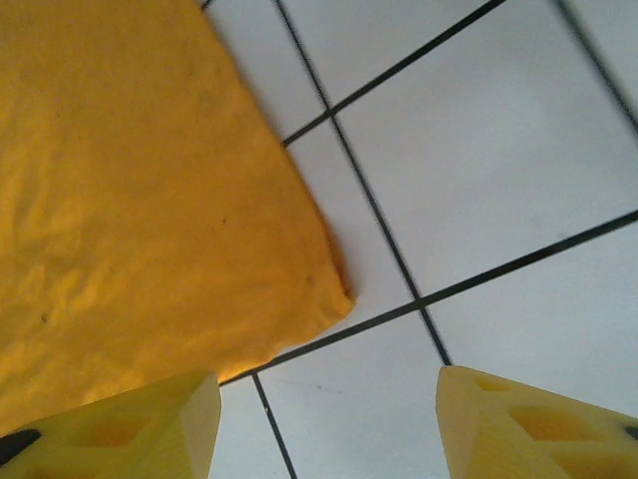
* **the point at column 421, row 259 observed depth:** 17.4 cm
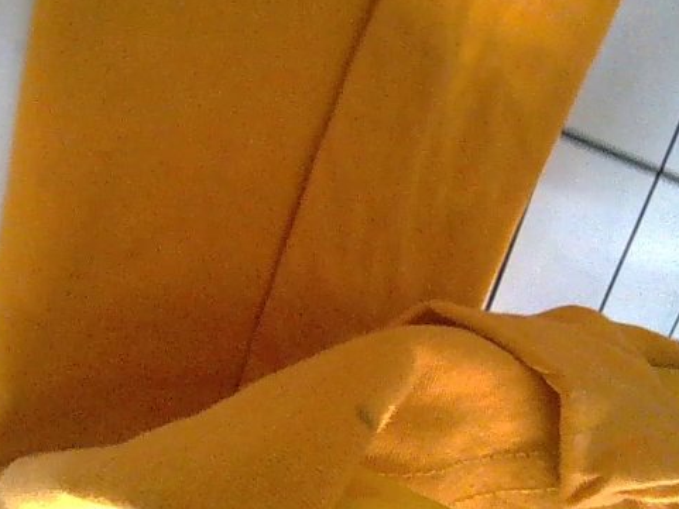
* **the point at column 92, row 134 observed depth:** 14.3 cm
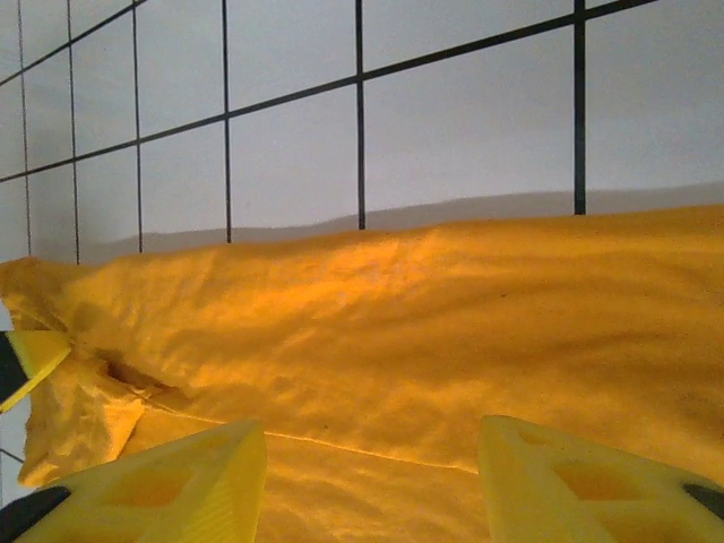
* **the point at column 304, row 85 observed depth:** 24.1 cm
